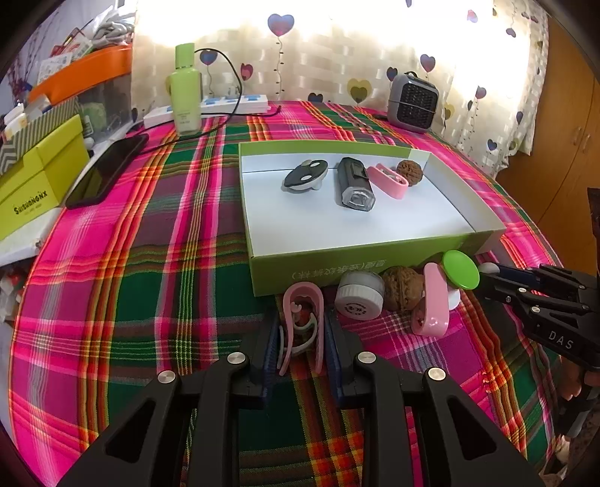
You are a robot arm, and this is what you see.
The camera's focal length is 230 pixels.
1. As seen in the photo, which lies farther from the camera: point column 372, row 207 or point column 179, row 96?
Point column 179, row 96
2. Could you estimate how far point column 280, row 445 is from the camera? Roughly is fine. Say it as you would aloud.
Eighty-three millimetres
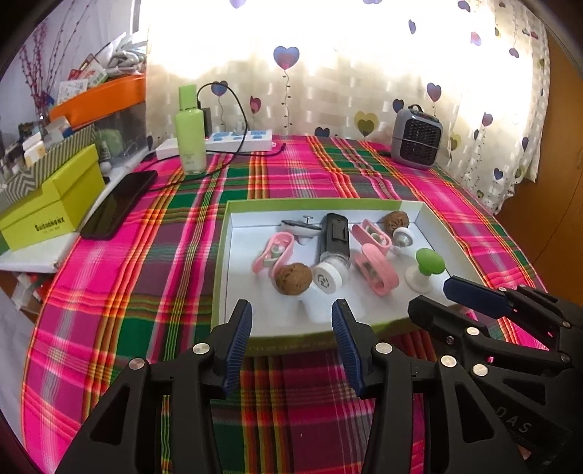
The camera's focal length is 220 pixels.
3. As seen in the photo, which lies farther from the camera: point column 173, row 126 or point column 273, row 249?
Point column 173, row 126
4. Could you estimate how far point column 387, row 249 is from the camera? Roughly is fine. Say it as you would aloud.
Two hundred twelve millimetres
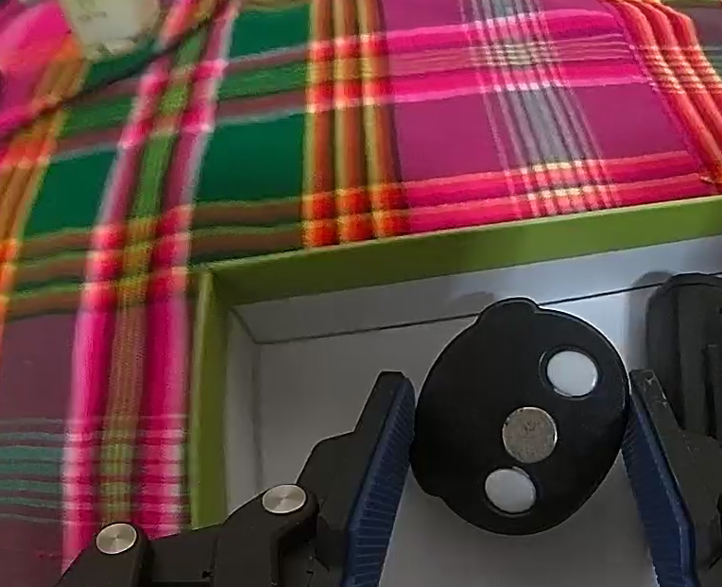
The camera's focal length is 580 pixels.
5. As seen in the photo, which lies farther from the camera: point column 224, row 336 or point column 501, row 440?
Point column 224, row 336
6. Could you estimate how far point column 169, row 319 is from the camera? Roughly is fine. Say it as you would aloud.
One hundred sixty millimetres
